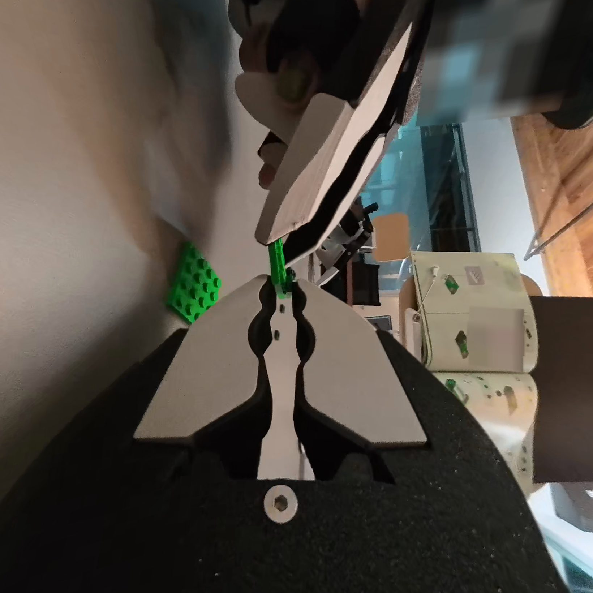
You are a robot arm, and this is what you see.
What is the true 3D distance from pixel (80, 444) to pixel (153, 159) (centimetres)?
9.0 centimetres
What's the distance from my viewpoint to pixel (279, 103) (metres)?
0.120 metres
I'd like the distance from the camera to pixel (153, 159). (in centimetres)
10.1 centimetres
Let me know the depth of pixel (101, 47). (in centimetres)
8.1 centimetres
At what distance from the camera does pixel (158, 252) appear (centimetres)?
10.3 centimetres
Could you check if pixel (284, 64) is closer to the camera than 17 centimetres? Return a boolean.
True
